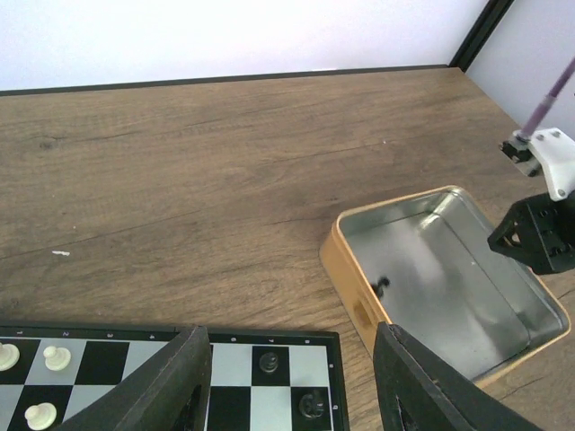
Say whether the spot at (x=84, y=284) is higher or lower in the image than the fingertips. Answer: higher
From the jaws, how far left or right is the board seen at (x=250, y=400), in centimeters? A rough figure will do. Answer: left 3
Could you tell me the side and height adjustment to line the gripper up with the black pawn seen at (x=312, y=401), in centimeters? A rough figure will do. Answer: right 2 / down 18
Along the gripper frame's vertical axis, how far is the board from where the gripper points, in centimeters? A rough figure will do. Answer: down 17
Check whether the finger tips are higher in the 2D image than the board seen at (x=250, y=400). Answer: yes
